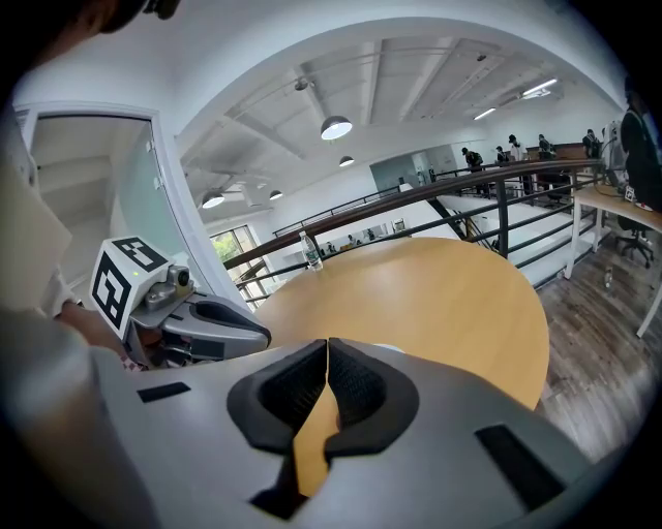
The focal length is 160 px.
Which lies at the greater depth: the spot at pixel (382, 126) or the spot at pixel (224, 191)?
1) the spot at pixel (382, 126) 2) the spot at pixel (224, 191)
1
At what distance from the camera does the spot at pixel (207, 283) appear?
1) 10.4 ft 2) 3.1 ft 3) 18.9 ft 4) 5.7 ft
2
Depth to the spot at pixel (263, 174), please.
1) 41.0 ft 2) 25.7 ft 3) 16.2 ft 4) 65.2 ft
3
